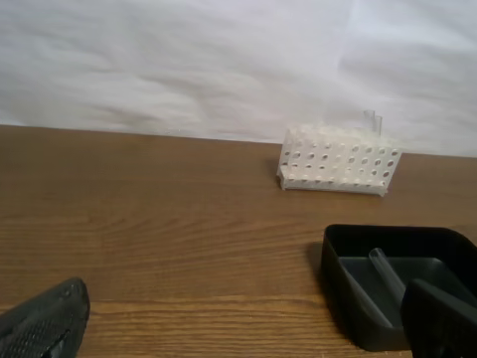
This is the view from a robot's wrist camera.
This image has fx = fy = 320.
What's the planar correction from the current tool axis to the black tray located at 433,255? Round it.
Right by 22 cm and down by 19 cm

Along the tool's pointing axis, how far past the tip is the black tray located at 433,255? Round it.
26 cm

